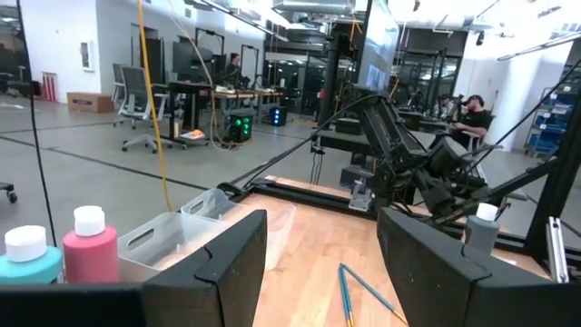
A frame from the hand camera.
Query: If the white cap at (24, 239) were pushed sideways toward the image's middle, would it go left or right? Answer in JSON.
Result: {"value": "right"}
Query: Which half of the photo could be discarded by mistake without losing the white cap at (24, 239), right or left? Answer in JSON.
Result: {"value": "right"}
